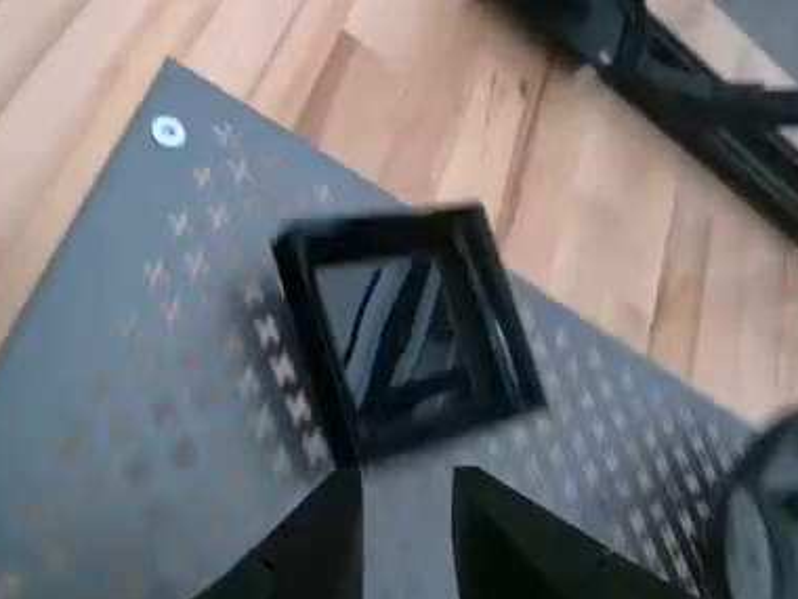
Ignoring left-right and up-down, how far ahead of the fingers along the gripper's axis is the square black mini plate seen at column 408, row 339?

7.8 centimetres

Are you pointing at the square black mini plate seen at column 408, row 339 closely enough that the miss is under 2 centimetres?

Yes

